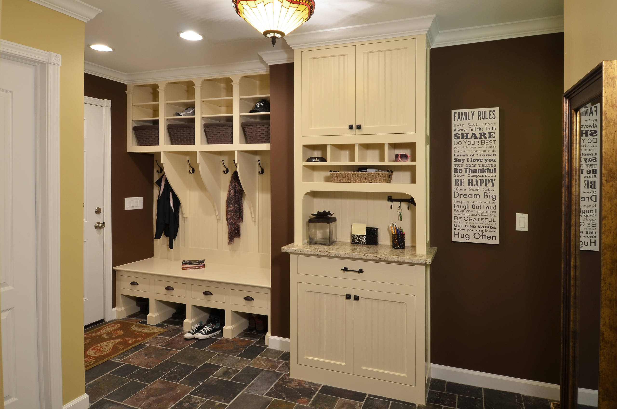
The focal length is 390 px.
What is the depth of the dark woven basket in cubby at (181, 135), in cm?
368.9
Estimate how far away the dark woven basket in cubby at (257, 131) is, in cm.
339.3
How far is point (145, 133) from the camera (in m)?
3.86
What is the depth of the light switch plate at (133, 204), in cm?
405.9
